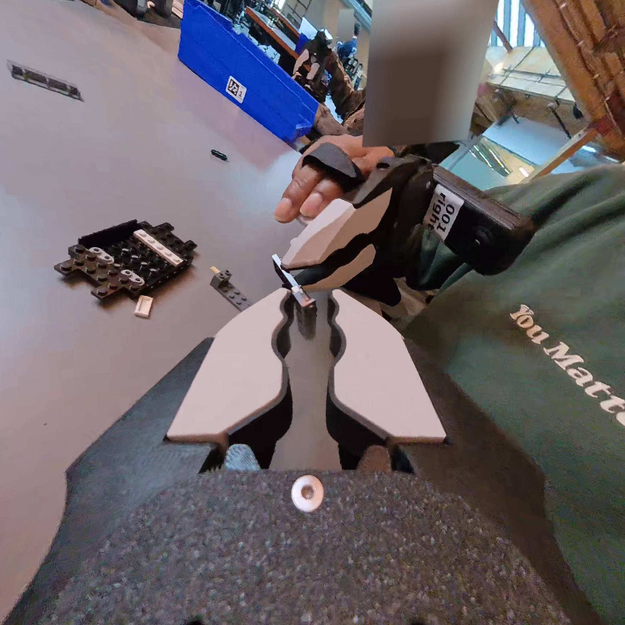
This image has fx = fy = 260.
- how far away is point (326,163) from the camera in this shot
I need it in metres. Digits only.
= 0.169
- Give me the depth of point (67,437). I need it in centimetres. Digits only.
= 12.3
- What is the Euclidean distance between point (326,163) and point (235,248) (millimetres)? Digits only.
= 146
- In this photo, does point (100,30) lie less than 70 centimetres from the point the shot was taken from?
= yes
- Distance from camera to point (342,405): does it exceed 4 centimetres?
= yes
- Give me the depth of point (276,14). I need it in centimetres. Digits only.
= 283.3
